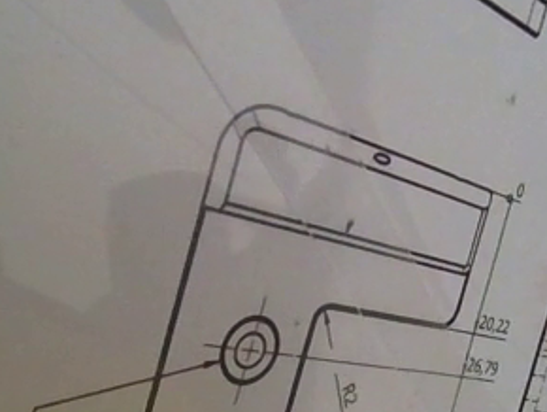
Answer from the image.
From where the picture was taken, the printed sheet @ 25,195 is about 65 millimetres away.
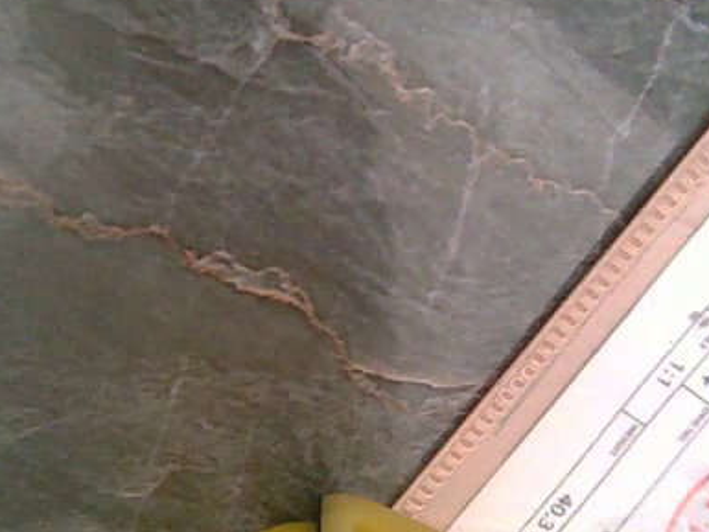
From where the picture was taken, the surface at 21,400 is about 79 millimetres away.
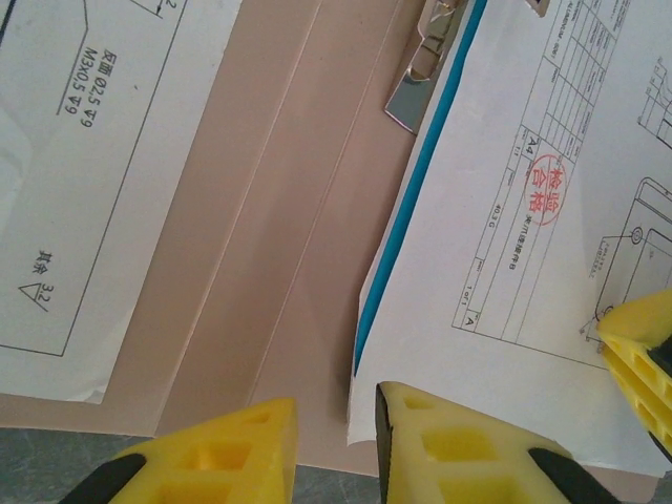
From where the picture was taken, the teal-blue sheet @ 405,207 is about 128 millimetres away.
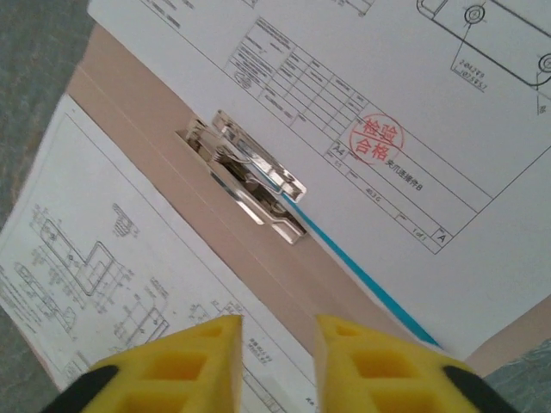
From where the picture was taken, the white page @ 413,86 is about 153 millimetres away.
